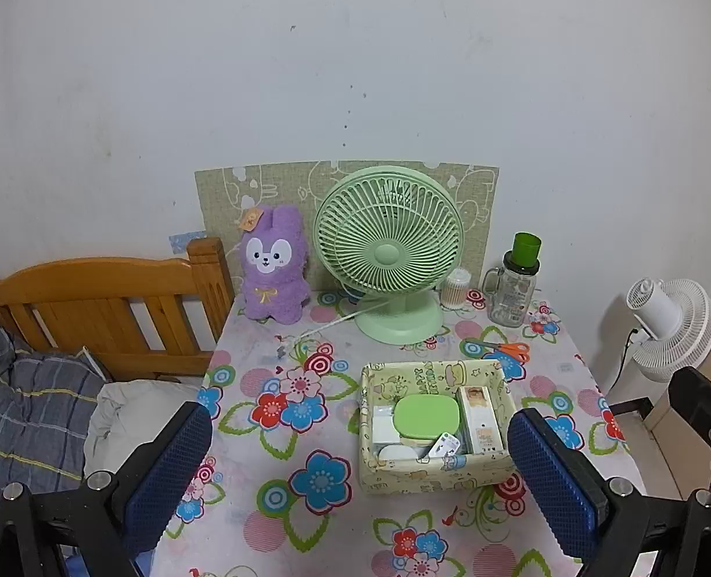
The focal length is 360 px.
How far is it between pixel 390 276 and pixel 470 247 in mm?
300

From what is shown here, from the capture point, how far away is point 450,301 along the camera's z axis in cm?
71.9

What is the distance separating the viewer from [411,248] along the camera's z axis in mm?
479

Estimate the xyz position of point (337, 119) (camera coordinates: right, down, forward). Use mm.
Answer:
(-32, -299, 582)

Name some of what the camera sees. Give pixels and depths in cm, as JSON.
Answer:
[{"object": "round-cornered green case", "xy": [426, 414], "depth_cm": 46.1}, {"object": "cotton-swab jar", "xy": [454, 288], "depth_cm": 69.6}, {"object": "pale yellow patterned storage box", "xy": [433, 472], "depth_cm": 35.3}, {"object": "tall white carton", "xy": [483, 419], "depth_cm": 43.3}, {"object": "green desk fan", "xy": [390, 250], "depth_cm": 48.3}, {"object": "purple plush rabbit", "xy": [275, 267], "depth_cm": 64.1}]

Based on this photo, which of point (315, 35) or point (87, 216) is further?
point (87, 216)

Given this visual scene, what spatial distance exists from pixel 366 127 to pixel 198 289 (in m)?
0.479

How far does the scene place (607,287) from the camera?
80.0 cm

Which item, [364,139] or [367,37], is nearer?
[367,37]

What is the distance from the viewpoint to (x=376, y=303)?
27.45 inches

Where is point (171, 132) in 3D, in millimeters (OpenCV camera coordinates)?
(-349, -300, 568)

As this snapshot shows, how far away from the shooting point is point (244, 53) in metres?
0.497

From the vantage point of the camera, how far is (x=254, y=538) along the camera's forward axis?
350mm

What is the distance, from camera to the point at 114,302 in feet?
2.454

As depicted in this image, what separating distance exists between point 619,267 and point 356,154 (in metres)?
0.736

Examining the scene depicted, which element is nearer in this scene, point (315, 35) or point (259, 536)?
point (259, 536)

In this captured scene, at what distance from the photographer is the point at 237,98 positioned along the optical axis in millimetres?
545

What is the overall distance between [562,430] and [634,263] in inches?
23.55
